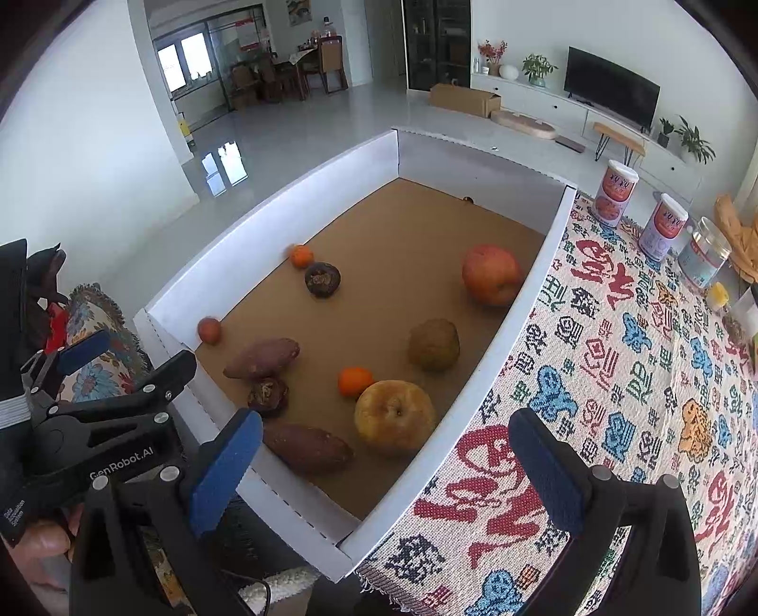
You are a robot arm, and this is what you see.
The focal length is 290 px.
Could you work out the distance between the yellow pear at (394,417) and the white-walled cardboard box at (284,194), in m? 0.288 m
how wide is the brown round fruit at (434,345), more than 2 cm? yes
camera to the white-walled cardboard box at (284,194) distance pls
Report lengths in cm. 32.3 cm
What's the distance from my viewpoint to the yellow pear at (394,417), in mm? 216 mm
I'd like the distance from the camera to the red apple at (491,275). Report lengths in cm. 27.8 cm
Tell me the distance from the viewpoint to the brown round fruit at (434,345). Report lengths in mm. 261 mm
